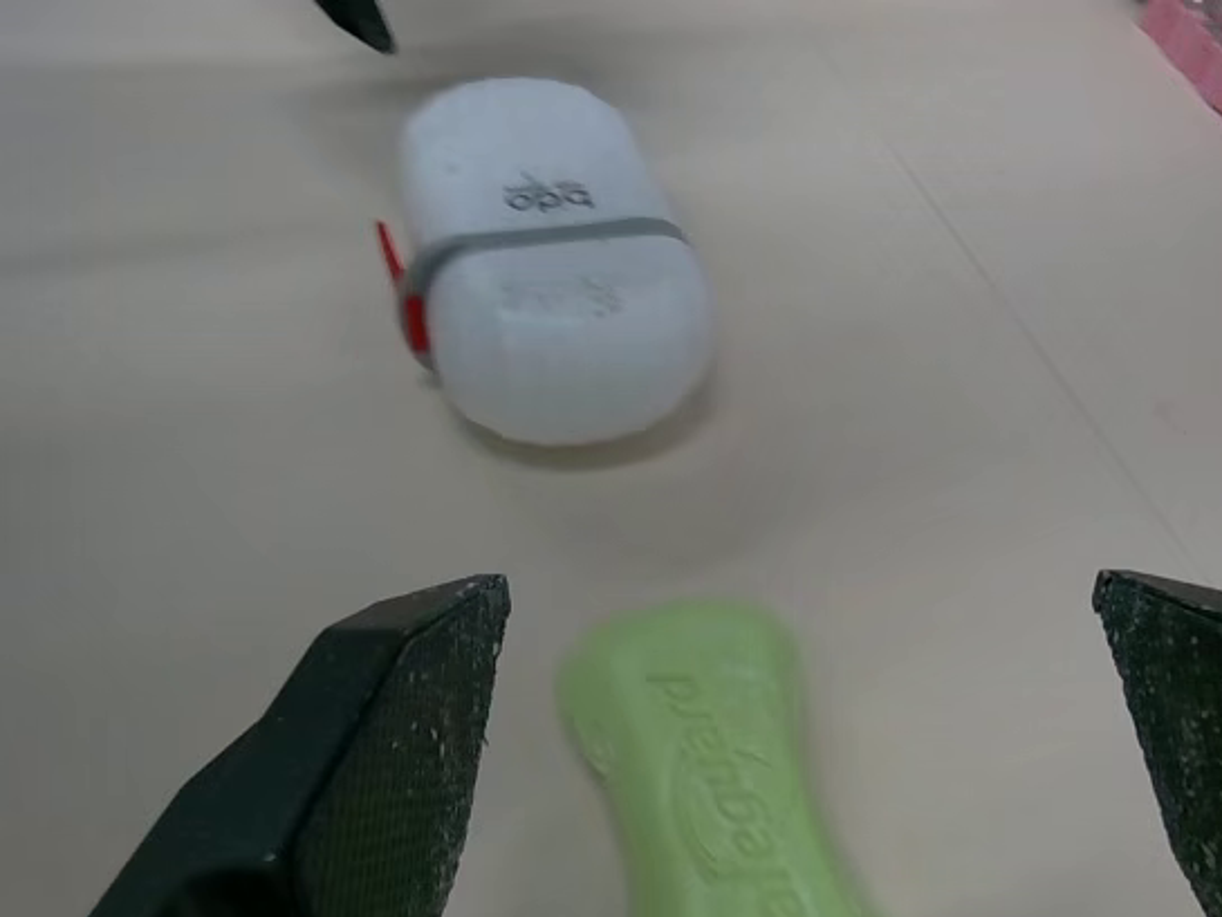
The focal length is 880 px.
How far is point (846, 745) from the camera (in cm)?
18.2
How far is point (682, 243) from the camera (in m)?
0.219
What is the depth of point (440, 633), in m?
0.081
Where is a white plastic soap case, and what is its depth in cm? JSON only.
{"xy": [566, 341], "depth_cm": 19.5}
